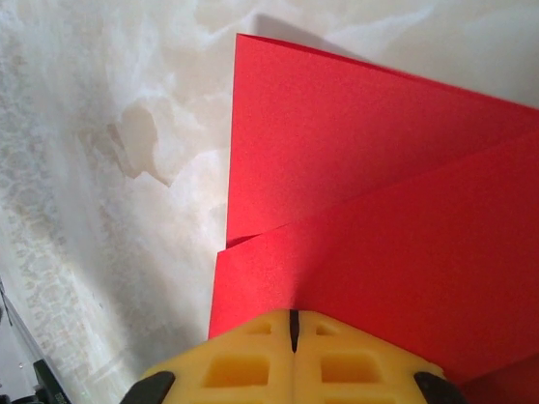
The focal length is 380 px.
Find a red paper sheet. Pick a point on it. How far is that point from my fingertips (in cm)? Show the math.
Where the fingertips would meet: at (297, 330), depth ≈ 9.3 cm
Red paper sheet: at (467, 264), depth ≈ 5.8 cm
Ahead = object depth - fingertip depth = 5.8 - 9.3 = -3.5 cm
Right of the fingertips ≈ 2.6 cm
Down from the fingertips ≈ -2.3 cm
Distance = sqrt(ahead^2 + right^2 + down^2) = sqrt((-3.5)^2 + 2.6^2 + (-2.3)^2) = 4.9 cm
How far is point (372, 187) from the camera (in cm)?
6.7
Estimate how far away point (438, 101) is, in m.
0.057
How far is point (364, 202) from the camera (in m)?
0.068
